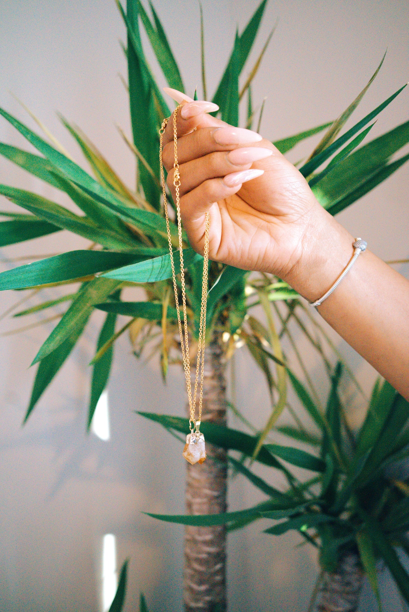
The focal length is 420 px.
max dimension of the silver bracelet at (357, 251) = 2.3 inches.
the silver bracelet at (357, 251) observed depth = 11.9 inches.
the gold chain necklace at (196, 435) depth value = 11.8 inches.
